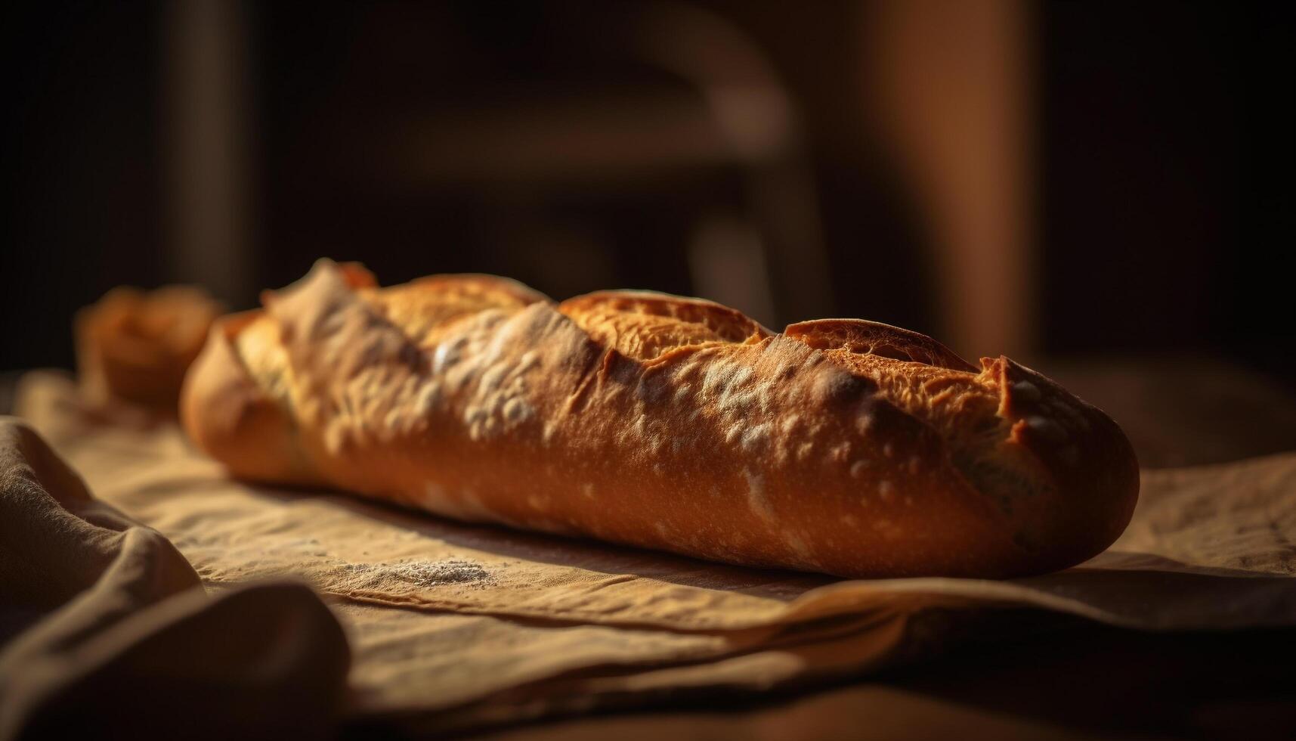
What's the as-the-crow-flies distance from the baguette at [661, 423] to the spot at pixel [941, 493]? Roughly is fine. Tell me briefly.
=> The baguette at [661, 423] and the spot at pixel [941, 493] are 10 cm apart.
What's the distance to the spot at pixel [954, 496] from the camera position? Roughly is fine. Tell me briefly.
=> The distance between the lens and the spot at pixel [954, 496] is 46 cm.
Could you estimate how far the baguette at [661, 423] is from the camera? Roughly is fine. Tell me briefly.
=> The distance from the camera to the baguette at [661, 423] is 52 cm.
